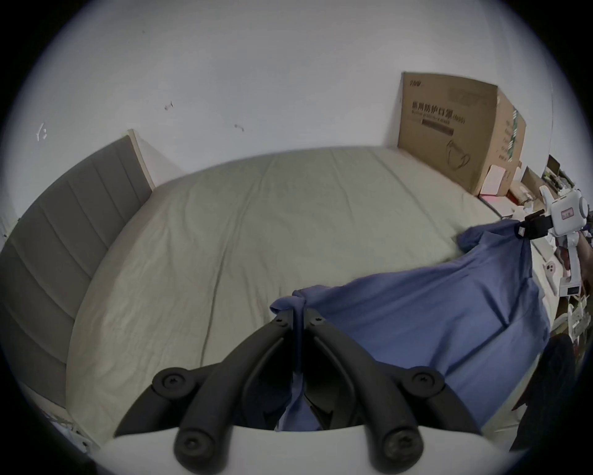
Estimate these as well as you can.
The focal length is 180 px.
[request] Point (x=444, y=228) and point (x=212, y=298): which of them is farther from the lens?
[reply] point (x=444, y=228)
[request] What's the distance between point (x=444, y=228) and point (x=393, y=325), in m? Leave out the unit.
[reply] 0.317
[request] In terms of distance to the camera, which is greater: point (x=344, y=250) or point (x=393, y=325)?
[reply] point (x=344, y=250)
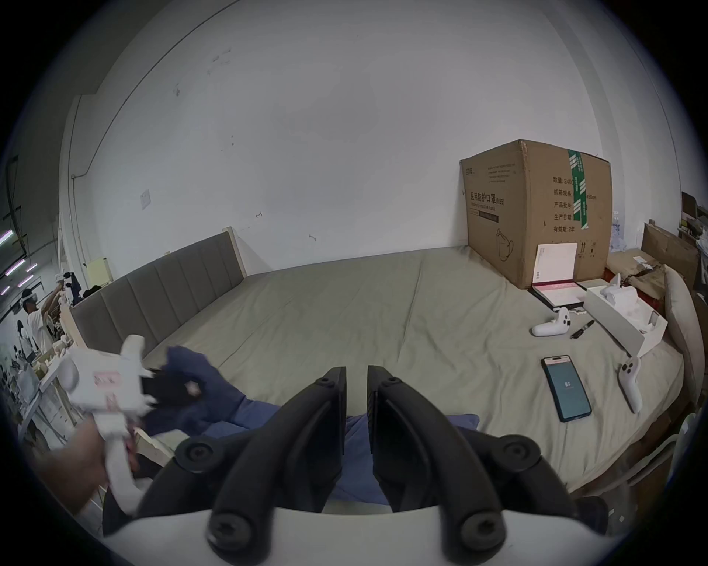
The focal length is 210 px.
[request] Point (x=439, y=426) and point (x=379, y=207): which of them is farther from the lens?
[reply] point (x=379, y=207)
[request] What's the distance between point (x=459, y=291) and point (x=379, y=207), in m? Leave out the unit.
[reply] 0.695
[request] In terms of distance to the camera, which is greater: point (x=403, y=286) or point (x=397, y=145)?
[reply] point (x=397, y=145)
